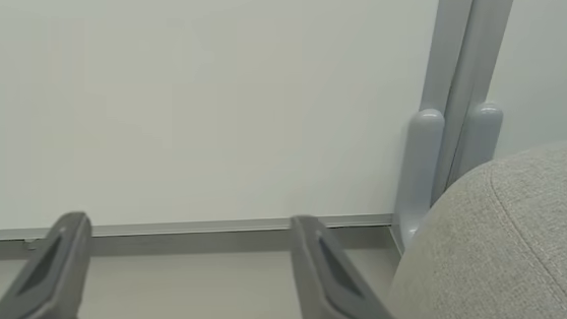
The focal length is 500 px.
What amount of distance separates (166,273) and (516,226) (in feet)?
1.655

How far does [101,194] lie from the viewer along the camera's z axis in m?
0.649

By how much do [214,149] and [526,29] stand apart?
0.364 metres

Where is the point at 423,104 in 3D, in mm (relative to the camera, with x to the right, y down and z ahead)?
(159, -64, 637)

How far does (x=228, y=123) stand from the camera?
61.7 centimetres

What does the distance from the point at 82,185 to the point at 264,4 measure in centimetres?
33.0

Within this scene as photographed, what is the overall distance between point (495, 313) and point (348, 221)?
0.415m

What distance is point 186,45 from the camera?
1.832ft

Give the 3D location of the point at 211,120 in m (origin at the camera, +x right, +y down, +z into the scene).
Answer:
(-0.087, -0.048, 0.611)

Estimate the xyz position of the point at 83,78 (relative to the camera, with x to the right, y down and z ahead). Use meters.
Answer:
(-0.233, -0.097, 0.561)

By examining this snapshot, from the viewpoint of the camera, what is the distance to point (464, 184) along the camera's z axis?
39.5cm

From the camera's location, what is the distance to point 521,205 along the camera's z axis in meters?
0.339

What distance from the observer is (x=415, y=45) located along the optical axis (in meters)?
0.597

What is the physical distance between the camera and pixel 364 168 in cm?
67.5

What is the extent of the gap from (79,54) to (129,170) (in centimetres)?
16.6

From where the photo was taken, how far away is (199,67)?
22.64 inches

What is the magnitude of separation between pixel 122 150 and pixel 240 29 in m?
0.212

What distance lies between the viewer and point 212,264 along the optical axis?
2.407ft
